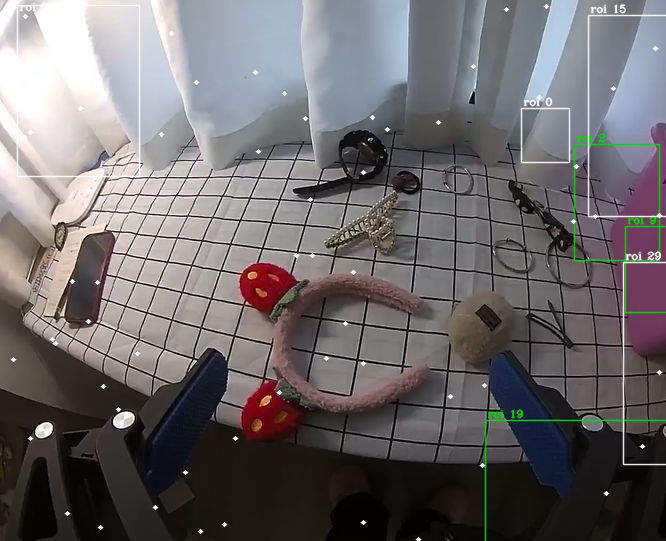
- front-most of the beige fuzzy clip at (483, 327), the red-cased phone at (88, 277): the beige fuzzy clip
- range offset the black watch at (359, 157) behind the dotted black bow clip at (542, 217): 10.5 centimeters
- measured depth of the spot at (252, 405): 28.8 centimeters
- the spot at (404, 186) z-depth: 41.6 centimeters
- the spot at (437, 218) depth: 39.3 centimeters
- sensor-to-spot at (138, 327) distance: 37.7 centimeters
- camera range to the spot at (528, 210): 37.4 centimeters
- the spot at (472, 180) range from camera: 41.2 centimeters
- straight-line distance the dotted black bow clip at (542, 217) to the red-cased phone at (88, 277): 66.9 centimeters
